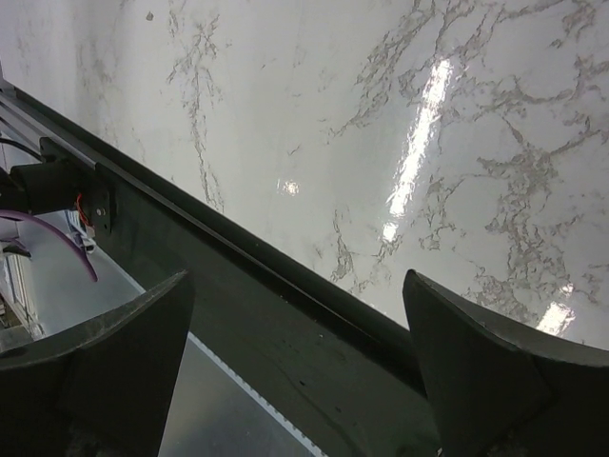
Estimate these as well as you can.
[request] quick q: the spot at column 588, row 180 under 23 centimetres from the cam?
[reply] yes
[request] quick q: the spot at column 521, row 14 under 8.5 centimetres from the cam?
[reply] no
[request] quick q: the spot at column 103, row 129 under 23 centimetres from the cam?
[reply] no
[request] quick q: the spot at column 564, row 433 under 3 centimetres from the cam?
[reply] no
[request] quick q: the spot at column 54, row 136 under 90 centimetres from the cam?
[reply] yes
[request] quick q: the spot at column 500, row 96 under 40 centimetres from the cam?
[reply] yes
